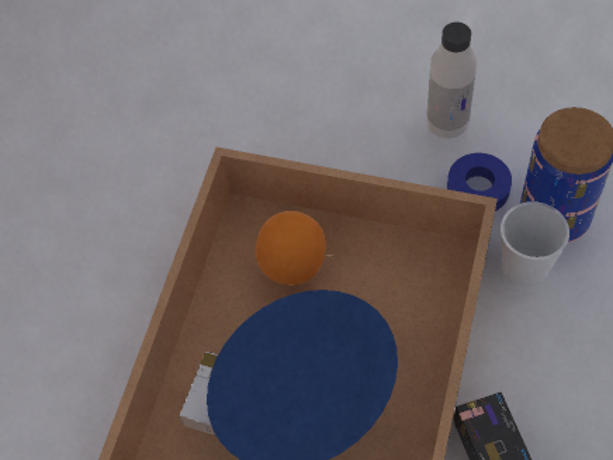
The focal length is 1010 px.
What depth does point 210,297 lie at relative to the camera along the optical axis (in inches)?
41.80

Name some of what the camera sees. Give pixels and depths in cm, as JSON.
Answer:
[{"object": "jar", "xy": [571, 165], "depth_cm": 95.3}, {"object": "bottle", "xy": [452, 82], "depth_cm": 107.0}]

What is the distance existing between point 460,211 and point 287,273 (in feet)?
0.62

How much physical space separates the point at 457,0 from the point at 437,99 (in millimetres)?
219

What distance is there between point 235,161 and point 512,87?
0.35 m

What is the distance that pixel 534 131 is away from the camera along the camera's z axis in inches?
45.36

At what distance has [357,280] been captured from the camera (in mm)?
1062

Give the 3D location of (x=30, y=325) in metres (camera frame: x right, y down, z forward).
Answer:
(-0.292, 0.101, 1.060)

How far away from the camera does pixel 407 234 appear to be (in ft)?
3.57

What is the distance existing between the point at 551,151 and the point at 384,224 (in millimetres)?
212

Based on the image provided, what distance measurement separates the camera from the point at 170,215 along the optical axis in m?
1.12

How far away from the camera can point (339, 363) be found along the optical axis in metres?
0.95

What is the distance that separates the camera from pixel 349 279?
1.06m

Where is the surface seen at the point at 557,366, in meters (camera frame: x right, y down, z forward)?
(0.250, 0.136, 1.002)

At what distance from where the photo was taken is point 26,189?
1.15m
